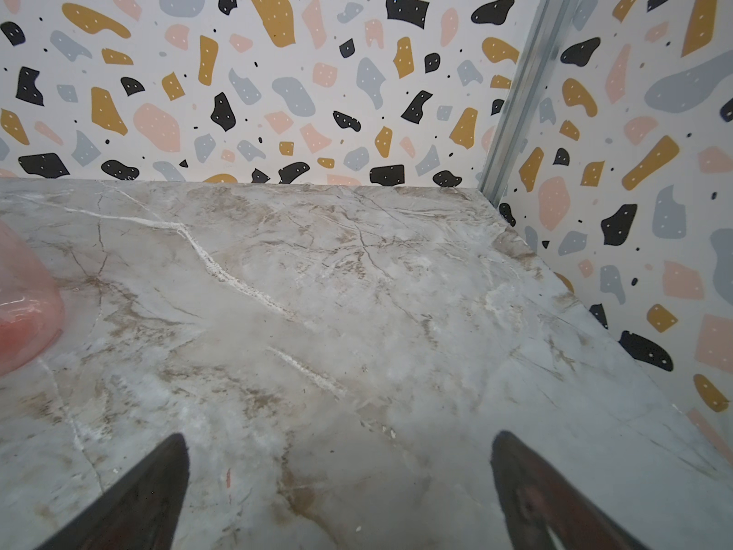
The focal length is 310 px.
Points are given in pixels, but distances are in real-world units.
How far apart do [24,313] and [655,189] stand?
1.681 ft

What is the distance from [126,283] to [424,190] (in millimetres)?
387

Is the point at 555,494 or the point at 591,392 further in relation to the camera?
the point at 591,392

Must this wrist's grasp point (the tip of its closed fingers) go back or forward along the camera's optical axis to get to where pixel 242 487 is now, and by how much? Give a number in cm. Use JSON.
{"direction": "forward", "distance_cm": 6.8}

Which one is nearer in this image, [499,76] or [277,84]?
[277,84]

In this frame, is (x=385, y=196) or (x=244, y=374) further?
(x=385, y=196)

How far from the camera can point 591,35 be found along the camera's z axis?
0.36 m

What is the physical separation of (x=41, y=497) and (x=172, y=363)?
8.6 centimetres

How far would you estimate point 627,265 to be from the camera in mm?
329

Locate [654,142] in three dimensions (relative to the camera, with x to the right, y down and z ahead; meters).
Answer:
(0.263, -0.114, 0.307)

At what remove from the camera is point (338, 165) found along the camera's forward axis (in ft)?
1.54

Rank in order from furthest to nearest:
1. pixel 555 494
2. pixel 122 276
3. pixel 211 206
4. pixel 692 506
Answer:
pixel 211 206 → pixel 122 276 → pixel 692 506 → pixel 555 494

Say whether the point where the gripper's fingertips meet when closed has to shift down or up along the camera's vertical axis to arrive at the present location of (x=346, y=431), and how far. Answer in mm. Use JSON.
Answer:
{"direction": "down", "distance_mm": 41}

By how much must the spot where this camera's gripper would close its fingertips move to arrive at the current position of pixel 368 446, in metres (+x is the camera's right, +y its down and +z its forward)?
(0.008, 0.047, 0.094)

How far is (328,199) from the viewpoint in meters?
0.42

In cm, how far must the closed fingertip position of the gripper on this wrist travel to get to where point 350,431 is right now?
10.7

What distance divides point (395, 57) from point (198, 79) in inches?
10.02

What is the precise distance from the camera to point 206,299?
0.26 metres

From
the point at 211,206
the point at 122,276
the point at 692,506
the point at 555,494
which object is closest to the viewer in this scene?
the point at 555,494

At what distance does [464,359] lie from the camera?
0.25 meters

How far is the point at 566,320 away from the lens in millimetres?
295

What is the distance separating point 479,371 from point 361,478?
11.5 centimetres

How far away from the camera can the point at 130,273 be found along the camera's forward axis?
0.879 ft

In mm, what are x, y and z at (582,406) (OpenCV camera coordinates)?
(150, 86, 231)

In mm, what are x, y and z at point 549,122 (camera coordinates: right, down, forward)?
(234, -184, 419)

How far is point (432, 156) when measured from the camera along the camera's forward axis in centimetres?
48.5

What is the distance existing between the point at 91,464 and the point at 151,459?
0.454 ft
